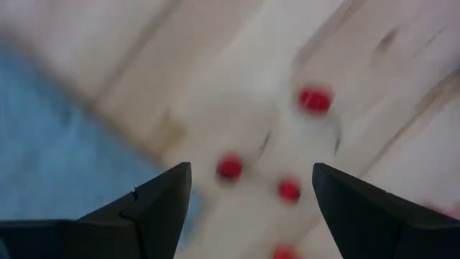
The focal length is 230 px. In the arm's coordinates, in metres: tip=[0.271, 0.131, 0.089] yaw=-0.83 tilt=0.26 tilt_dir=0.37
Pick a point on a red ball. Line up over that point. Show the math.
Red ball: pixel (228, 171)
Going straight down, the gripper lands at: (234, 143)
Offset right in the image ≈ -0.005 m
Offset up in the image ≈ -0.021 m
Image right, in the arm's axes = (cos(yaw), sin(yaw)) = (cos(-0.83), sin(-0.83)) = (0.675, -0.738)
Image up, in the arm's axes = (-sin(yaw), cos(yaw)) = (0.738, 0.675)
Move = offset right * image right + offset up * image up = -0.005 * (0.675, -0.738) + (-0.021) * (0.738, 0.675) = (-0.019, -0.010) m
Target = tip + move = (0.271, 0.131) + (-0.019, -0.010) = (0.252, 0.121) m
Length of the move = sqrt((-0.019)^2 + (-0.010)^2) = 0.021 m
Lined up already (within 0.02 m)? 0.021 >= 0.02, so no
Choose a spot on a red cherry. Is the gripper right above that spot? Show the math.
Red cherry: pixel (315, 96)
Going straight down, the gripper lands at: (234, 143)
Offset right in the image ≈ 0.059 m
Offset up in the image ≈ 0.038 m
Image right, in the arm's axes = (cos(yaw), sin(yaw)) = (cos(-0.83), sin(-0.83)) = (0.675, -0.738)
Image up, in the arm's axes = (-sin(yaw), cos(yaw)) = (0.738, 0.675)
Move = offset right * image right + offset up * image up = 0.059 * (0.675, -0.738) + 0.038 * (0.738, 0.675) = (0.068, -0.018) m
Target = tip + move = (0.271, 0.131) + (0.068, -0.018) = (0.339, 0.113) m
Length of the move = sqrt(0.068^2 + (-0.018)^2) = 0.070 m
Lined up (within 0.02 m)? 0.070 >= 0.02, so no
